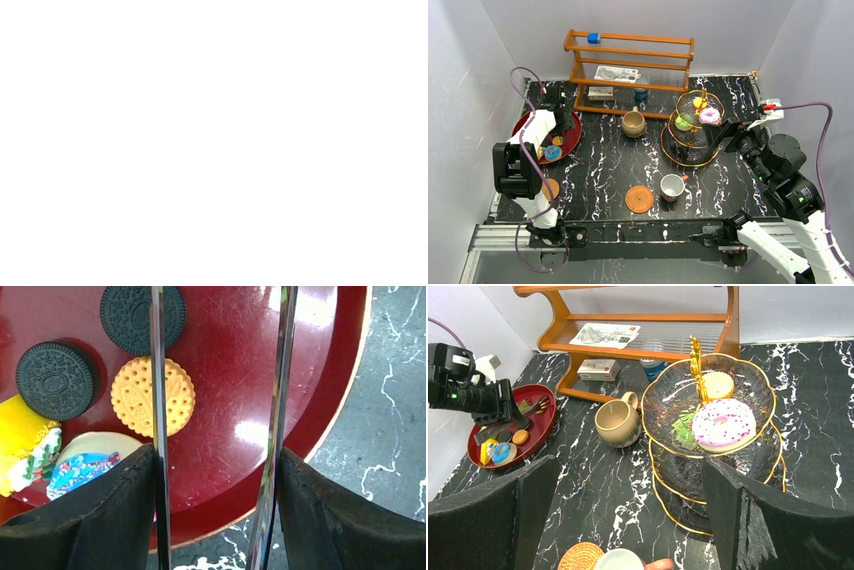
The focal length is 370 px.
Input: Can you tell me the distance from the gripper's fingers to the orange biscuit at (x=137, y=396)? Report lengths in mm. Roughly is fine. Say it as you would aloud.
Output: seventy-seven millimetres
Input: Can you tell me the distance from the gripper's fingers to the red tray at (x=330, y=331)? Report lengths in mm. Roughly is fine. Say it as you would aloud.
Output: one hundred one millimetres
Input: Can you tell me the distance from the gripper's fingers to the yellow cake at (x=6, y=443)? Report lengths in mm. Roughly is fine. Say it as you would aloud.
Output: one hundred nineteen millimetres
